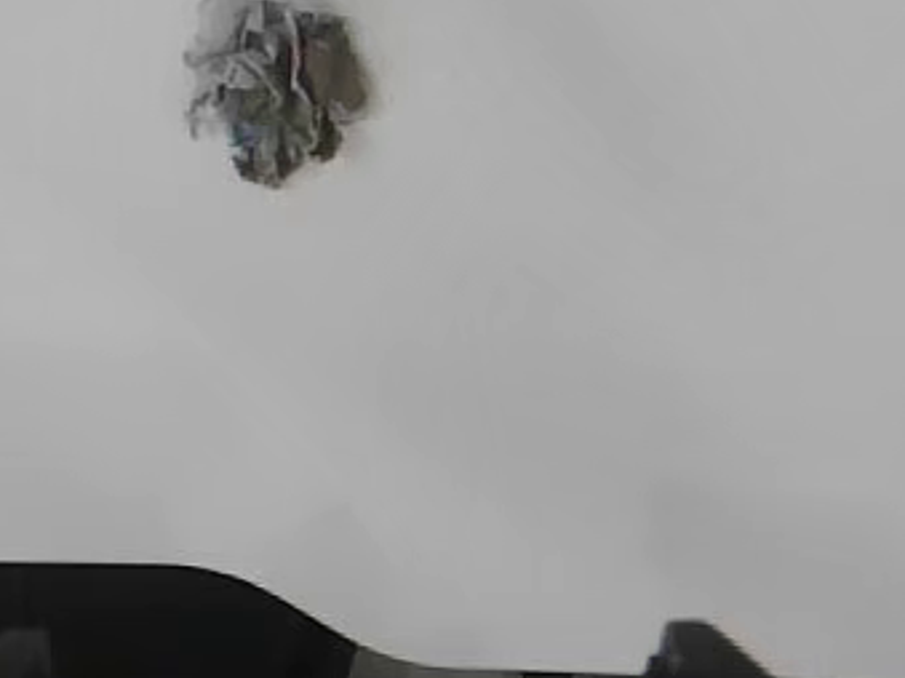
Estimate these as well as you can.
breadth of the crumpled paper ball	3.6 cm.
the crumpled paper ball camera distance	24.6 cm.
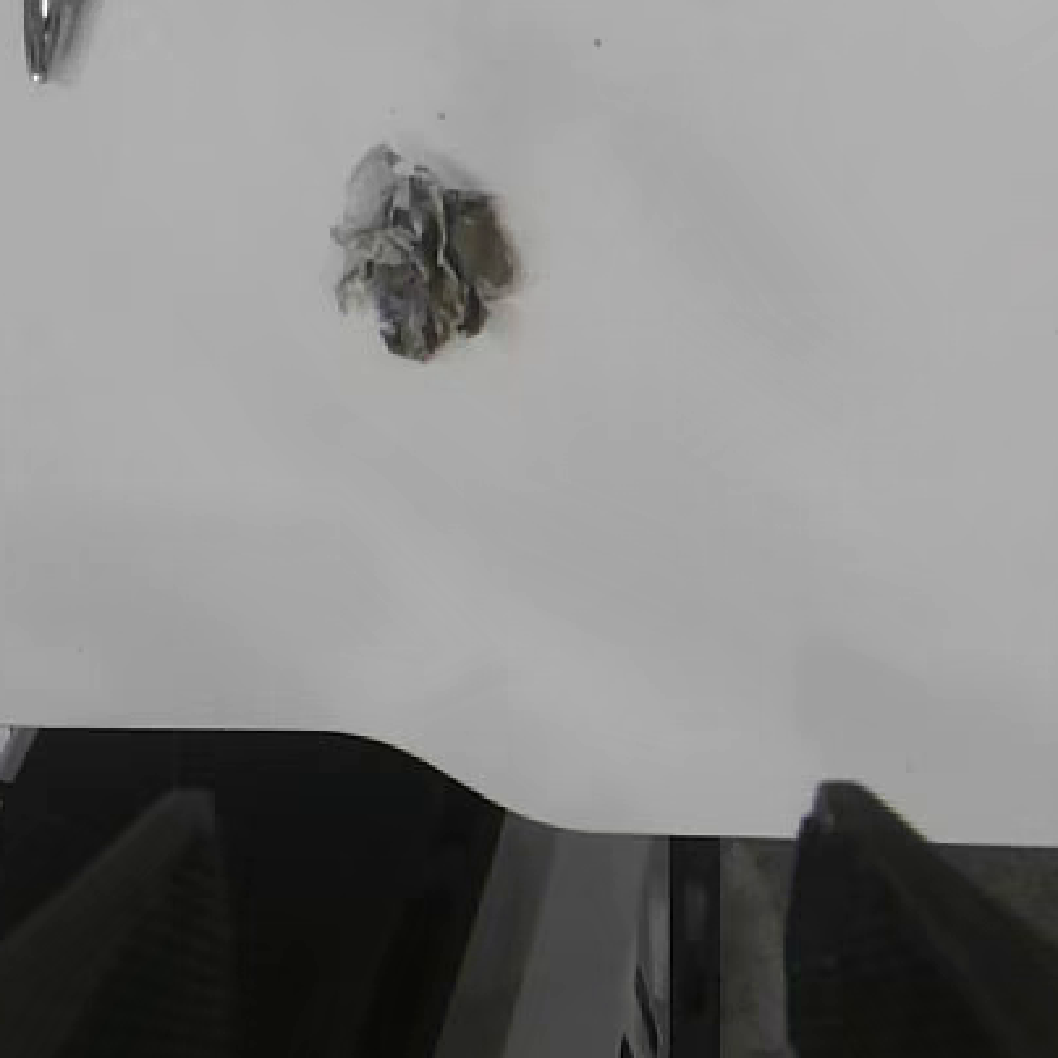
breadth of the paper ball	3.7 cm.
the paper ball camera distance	24.5 cm.
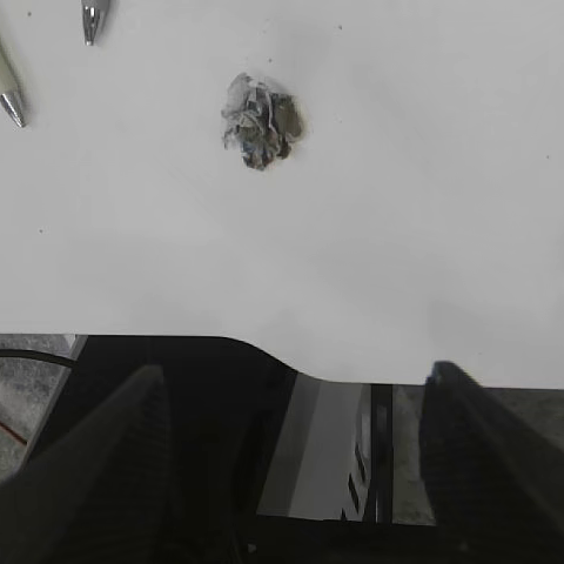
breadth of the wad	3.7 cm.
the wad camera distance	24.5 cm.
